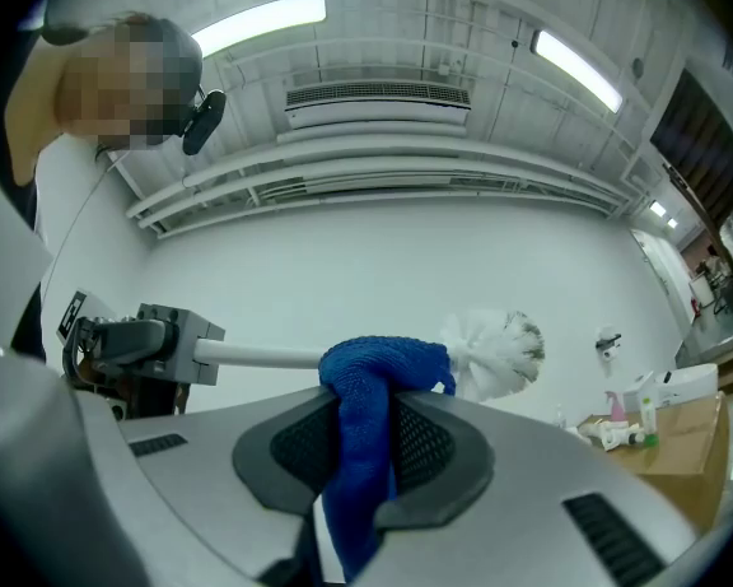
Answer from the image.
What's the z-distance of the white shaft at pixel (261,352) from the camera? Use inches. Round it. That's 5 inches.
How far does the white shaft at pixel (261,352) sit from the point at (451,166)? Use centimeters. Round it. Approximately 167 centimeters.
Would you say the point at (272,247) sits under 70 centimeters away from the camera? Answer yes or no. no
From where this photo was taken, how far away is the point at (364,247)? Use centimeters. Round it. About 130 centimeters from the camera.
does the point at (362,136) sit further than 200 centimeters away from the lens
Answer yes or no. no
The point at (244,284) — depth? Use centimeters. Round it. It's about 120 centimeters away.
